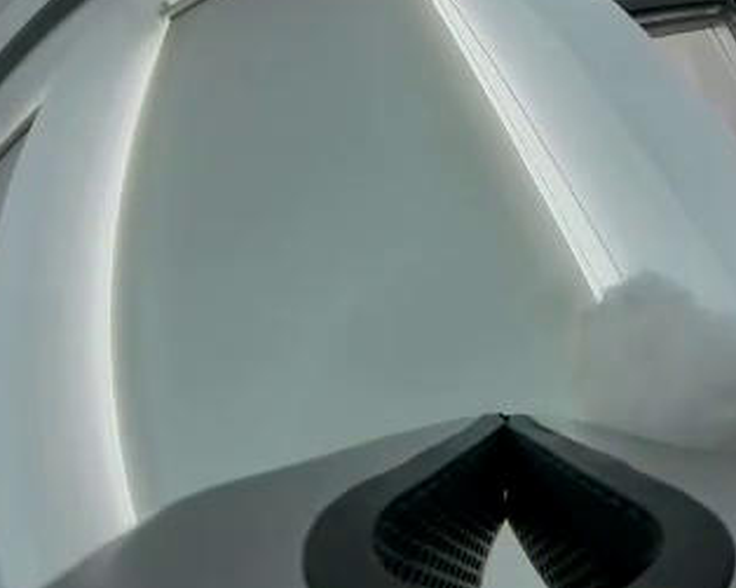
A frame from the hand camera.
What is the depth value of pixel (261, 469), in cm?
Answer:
45.7 cm
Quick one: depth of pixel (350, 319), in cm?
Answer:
45.5 cm
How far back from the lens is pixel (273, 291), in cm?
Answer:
51.1 cm
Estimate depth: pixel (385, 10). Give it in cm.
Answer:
61.8 cm
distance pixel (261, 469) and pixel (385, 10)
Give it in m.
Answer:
0.830 m
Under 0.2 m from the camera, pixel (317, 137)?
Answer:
No
